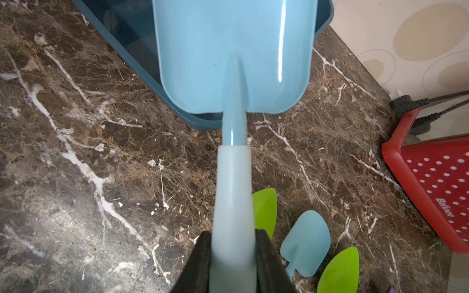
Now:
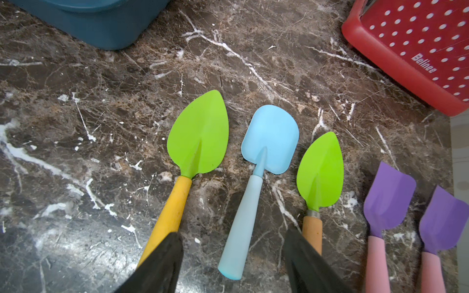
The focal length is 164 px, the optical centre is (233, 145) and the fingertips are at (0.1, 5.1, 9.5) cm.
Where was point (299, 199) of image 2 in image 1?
out of view
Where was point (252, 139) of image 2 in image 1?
[291, 239]
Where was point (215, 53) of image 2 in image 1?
[276, 146]
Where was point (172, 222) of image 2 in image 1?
out of view
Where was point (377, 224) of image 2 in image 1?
out of view
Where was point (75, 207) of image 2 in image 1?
[140, 268]
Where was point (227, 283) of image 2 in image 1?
out of view
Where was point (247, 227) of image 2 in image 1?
out of view
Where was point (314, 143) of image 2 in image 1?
[339, 255]
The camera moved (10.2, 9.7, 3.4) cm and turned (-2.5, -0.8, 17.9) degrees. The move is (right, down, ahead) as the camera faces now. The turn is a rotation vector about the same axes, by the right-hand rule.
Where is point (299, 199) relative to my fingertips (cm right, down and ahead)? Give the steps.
In image 1: out of view, so can't triangulate
Estimated depth ≈ 23.0 cm
Right of the camera ≈ 9.2 cm
Down from the camera ≈ 7.0 cm
Offset = (right, down, depth) - fingertips = (9.2, 7.0, 23.0) - (0.1, 5.1, 9.5) = (9.1, 1.9, 13.5) cm
Would the fingertips close on that exact spot? no
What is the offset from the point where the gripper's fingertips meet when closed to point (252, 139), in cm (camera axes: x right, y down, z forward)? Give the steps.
In image 1: (291, 239)
Lens distortion: small, but non-square pixels can throw off triangulation
Estimated depth ≈ 21.9 cm
Right of the camera = (x - centre x) × depth / focal length = (252 - 233) × 21.9 / 164 = 2.5 cm
Down from the camera = (y - centre y) × depth / focal length = (139 - 145) × 21.9 / 164 = -0.8 cm
Offset = (right, down, depth) - fingertips = (2.5, -0.8, 21.9) - (0.1, 5.1, 9.5) = (2.4, -5.9, 12.4) cm
Would the fingertips close on that exact spot? no
